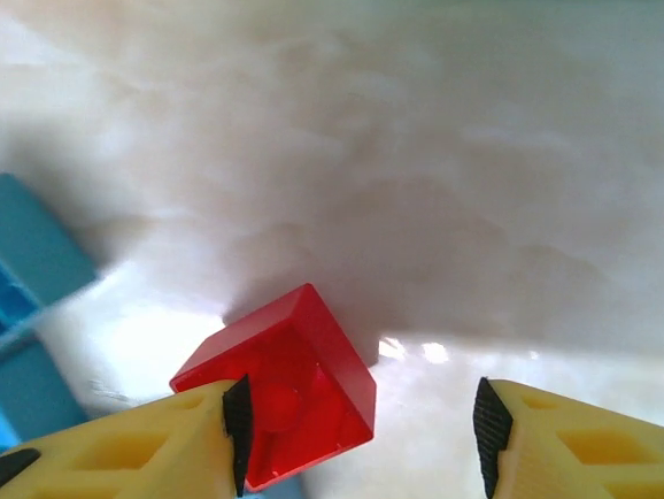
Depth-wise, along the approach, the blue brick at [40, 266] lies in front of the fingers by 15 millimeters.
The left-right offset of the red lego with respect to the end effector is 11 millimeters left.
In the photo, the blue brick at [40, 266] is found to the left of the gripper.
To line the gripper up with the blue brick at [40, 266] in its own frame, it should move 69 millimeters left and 24 millimeters up.
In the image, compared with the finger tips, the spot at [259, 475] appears lower.
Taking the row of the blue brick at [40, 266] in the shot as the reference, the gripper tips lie below it.
